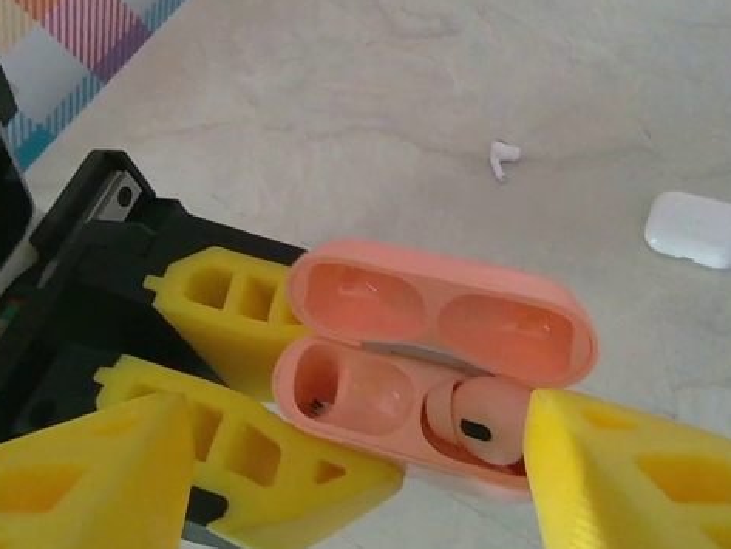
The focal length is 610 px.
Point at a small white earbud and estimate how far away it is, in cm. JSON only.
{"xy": [503, 156], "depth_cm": 47.4}
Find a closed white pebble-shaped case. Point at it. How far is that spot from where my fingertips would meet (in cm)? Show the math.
Where the fingertips would meet: at (356, 423), depth ~ 9.3 cm
Closed white pebble-shaped case: at (699, 228), depth ~ 39.2 cm
Ahead = object depth - fingertip depth = 39.2 - 9.3 = 29.9 cm
Right of the fingertips ~ 22.8 cm
Down from the fingertips ~ -1.3 cm
Straight-line distance = sqrt(ahead**2 + right**2 + down**2) = sqrt(29.9**2 + 22.8**2 + (-1.3)**2) = 37.6 cm
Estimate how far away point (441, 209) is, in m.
0.48
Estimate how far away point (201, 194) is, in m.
0.57
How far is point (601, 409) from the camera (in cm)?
8.2
